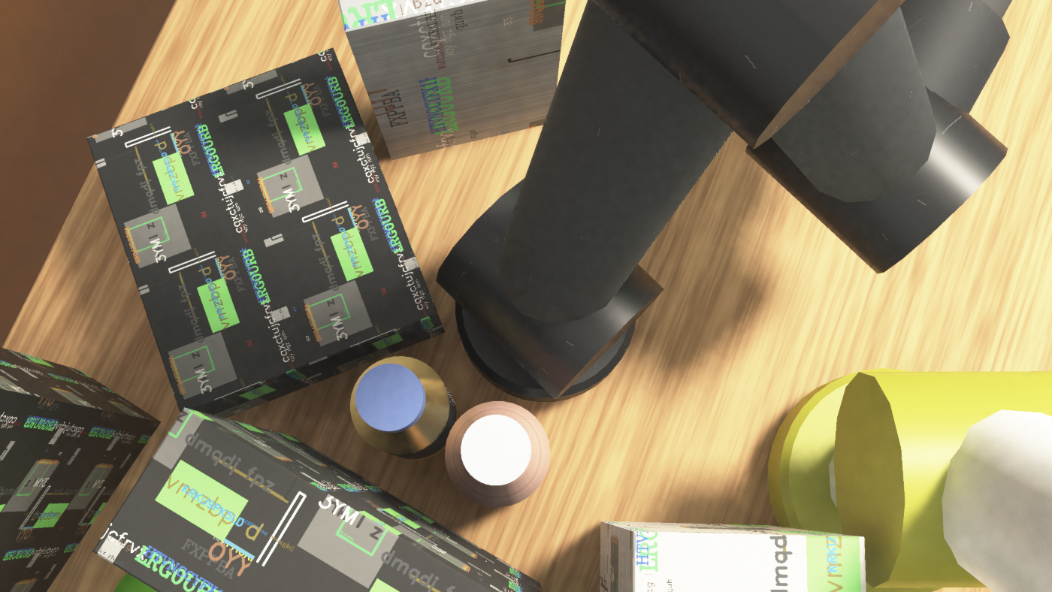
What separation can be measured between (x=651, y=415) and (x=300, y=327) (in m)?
0.202

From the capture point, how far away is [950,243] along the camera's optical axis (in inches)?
24.38

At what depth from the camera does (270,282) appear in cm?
54.7

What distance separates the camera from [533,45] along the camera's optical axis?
0.513m

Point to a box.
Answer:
(263, 237)

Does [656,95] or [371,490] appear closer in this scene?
[656,95]

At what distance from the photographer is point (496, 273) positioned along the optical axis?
48.6cm

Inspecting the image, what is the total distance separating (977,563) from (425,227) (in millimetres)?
351

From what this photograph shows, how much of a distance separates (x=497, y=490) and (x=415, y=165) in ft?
0.750

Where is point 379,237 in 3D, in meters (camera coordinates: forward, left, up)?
(0.552, 0.076, 0.031)

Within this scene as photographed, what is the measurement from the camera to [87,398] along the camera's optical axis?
20.28 inches

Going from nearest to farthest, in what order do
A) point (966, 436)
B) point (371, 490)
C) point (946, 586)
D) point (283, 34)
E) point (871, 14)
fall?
point (871, 14) → point (966, 436) → point (946, 586) → point (371, 490) → point (283, 34)

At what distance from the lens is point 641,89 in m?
0.290

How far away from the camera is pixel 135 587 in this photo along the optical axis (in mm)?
522

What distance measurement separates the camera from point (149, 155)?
55.9cm

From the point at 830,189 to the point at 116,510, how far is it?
16.37 inches

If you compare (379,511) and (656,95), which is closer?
(656,95)

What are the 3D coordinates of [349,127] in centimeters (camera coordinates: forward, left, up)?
(56.3, 9.4, 9.0)
